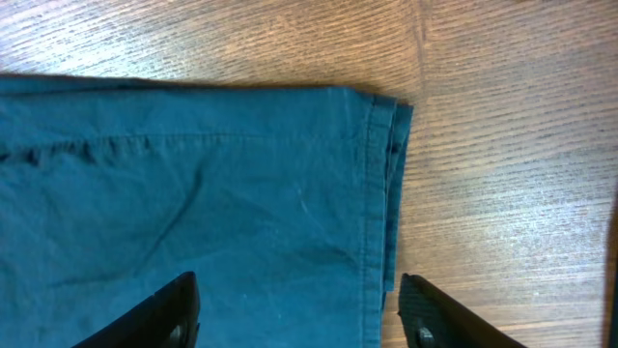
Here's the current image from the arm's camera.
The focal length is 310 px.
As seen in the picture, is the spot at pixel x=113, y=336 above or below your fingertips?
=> The spot at pixel x=113, y=336 appears below the fingertips in the picture.
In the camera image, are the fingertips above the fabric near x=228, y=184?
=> No.
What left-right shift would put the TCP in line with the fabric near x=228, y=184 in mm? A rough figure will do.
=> Estimate: 46 millimeters left.
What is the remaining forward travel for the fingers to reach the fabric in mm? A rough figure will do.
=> The fabric: 92 millimeters.
